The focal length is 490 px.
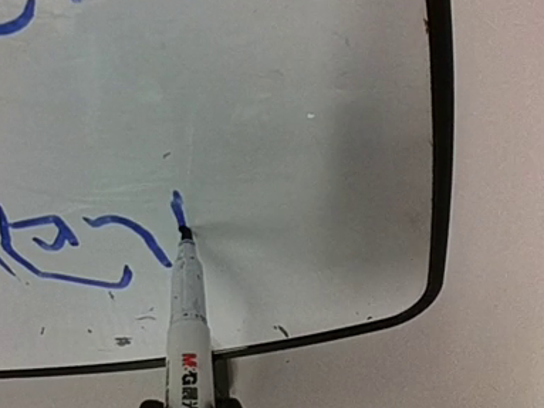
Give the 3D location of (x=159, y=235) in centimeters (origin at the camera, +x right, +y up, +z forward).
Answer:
(-3.2, -0.9, 13.6)

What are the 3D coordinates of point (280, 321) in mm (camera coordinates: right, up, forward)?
(4, -41, 168)

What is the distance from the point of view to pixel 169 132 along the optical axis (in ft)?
0.38

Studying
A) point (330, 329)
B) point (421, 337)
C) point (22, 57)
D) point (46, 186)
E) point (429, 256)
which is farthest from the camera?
point (421, 337)

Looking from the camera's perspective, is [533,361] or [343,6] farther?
[533,361]

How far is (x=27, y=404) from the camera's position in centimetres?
19.8

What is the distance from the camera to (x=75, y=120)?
0.11 metres

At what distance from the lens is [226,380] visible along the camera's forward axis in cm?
19.6

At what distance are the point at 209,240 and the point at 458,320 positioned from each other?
0.12 meters

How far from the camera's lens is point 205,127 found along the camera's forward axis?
0.12 m

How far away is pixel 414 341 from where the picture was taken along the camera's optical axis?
194 millimetres

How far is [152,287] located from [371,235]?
0.228 feet

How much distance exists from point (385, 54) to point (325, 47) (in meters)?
0.01

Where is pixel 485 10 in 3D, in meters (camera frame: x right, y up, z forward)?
(0.132, 0.112, 0.262)

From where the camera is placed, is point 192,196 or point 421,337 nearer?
point 192,196

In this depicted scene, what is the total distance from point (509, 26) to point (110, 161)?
0.25 metres

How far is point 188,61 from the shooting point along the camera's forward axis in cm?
10.3

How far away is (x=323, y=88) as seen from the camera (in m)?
0.11

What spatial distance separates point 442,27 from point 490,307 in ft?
0.45

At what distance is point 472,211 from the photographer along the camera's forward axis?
214 millimetres

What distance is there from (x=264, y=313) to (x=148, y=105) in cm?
8.5

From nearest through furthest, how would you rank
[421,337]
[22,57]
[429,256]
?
[22,57]
[429,256]
[421,337]

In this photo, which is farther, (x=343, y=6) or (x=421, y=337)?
(x=421, y=337)
